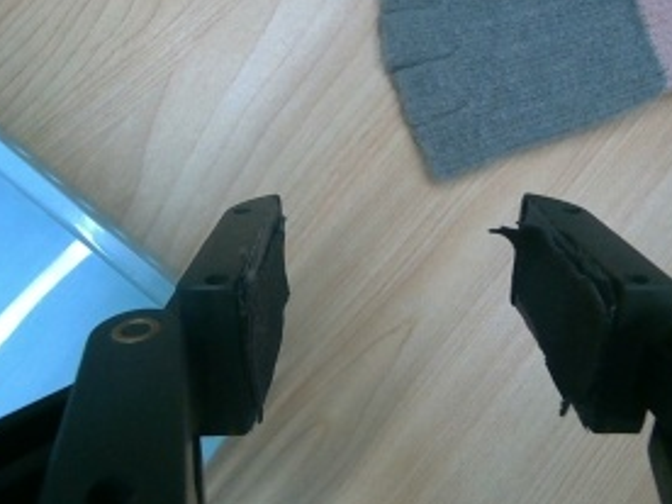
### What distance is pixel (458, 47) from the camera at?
I'd estimate 8.1 in.

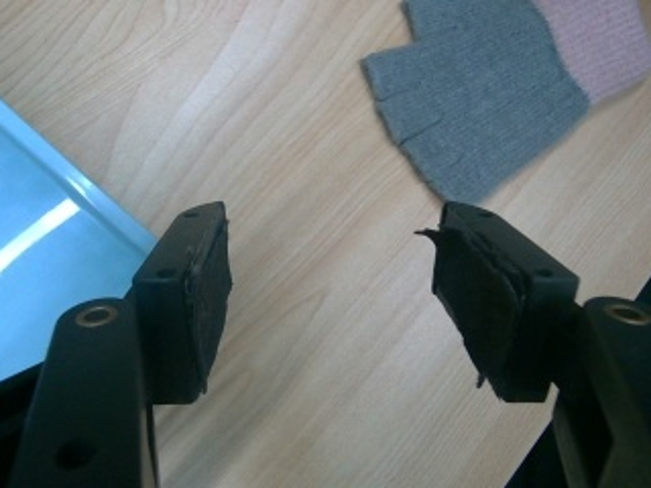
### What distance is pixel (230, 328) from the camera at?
I'd estimate 7.9 in.

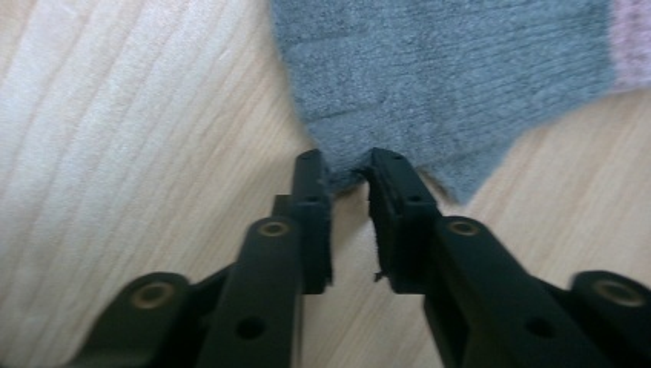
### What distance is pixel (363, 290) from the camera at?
I'd estimate 4.5 in.

